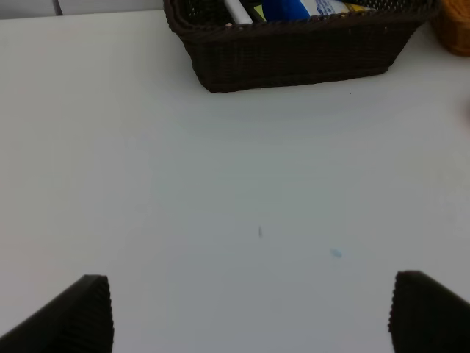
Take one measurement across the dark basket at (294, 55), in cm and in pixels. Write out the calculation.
Physical span ≈ 25.6 cm
Opposite edges: (183, 46), (404, 46)
Apparent span = 404 - 183 = 221 px
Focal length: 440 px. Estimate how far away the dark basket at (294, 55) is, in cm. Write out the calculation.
Depth = focal length · physical span / apparent span = 440 · 25.6 / 221 = 51.0 cm
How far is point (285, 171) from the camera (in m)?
0.48
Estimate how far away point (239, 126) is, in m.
0.52
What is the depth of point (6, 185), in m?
0.46
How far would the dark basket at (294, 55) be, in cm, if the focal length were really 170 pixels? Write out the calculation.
Depth = focal length · physical span / apparent span = 170 · 25.6 / 221 = 19.7 cm
